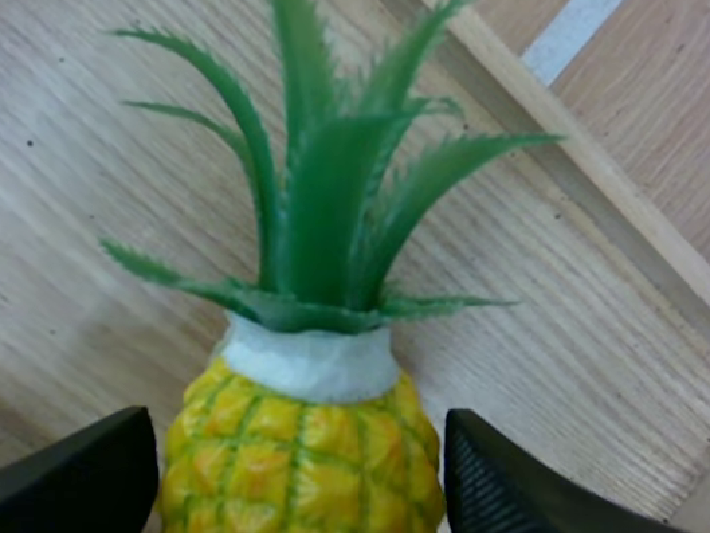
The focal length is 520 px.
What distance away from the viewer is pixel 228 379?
3.69 inches

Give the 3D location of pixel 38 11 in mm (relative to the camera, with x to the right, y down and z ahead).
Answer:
(-75, -61, 126)

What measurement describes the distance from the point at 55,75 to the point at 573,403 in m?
0.163

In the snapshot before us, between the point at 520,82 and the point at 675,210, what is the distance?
2.89 inches

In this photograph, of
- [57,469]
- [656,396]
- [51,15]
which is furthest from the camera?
[656,396]

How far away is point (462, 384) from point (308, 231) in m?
0.079

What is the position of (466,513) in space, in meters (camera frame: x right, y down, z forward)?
(0.021, 0.047, 0.096)

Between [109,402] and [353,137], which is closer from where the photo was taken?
[353,137]

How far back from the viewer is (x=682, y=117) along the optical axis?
0.160 metres

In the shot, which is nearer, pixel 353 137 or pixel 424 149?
pixel 353 137

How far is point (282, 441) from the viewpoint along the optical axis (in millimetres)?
85

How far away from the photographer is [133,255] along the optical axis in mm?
130

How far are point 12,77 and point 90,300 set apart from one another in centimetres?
5.6

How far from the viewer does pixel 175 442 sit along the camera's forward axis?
0.093 meters

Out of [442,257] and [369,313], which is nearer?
[369,313]

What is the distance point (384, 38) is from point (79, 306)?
0.340 ft

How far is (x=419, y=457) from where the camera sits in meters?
0.095

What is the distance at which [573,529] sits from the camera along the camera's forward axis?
0.205ft

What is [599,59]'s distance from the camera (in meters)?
0.156

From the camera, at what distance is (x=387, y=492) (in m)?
0.088

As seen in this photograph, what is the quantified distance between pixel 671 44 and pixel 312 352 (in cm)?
15.0

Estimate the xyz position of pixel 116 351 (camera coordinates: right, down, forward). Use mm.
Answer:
(-61, 22, 131)

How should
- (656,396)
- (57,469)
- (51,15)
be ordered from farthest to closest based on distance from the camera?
(656,396)
(51,15)
(57,469)
